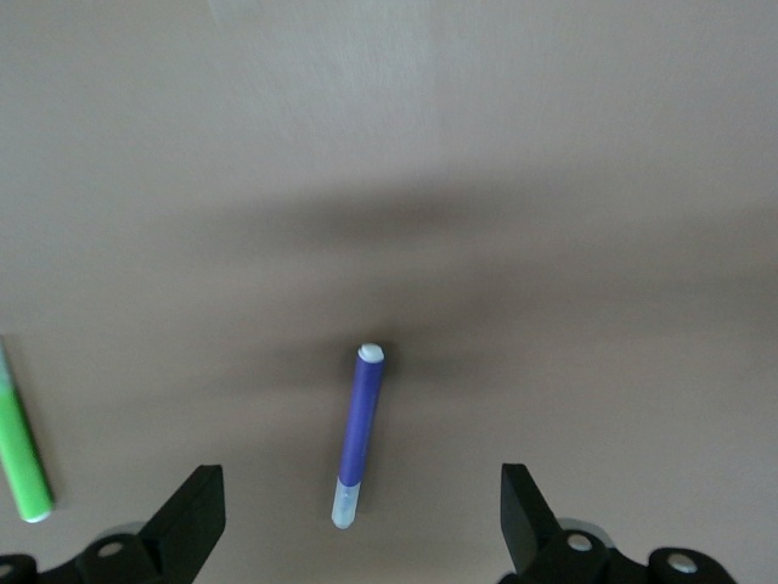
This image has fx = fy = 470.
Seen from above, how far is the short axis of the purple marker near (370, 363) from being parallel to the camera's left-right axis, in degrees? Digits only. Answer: 10
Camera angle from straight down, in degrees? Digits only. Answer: 20
